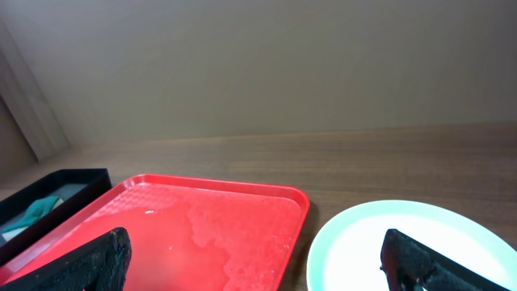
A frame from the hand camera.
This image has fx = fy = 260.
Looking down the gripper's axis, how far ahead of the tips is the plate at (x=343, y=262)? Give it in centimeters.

around 13.6 centimeters

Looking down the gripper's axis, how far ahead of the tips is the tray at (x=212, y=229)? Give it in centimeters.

around 22.5 centimeters

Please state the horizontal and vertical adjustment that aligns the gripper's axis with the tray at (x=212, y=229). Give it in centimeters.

left by 6.5 centimeters / down by 20.1 centimeters

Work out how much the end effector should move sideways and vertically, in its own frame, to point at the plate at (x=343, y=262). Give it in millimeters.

right by 95 millimeters / down by 166 millimeters

